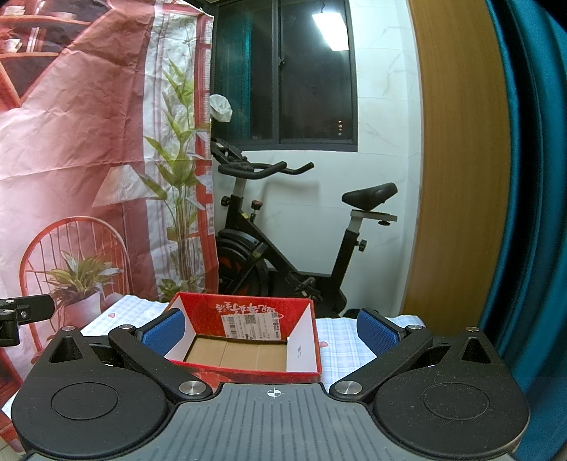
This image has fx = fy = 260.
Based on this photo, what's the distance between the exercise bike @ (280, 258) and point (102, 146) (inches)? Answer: 36.7in
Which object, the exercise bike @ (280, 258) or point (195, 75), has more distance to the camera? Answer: the exercise bike @ (280, 258)
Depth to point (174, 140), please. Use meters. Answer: 0.937m
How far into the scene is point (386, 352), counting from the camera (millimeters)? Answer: 70mm
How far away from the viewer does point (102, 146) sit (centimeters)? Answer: 65.5cm
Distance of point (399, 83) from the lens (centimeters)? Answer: 105.6cm
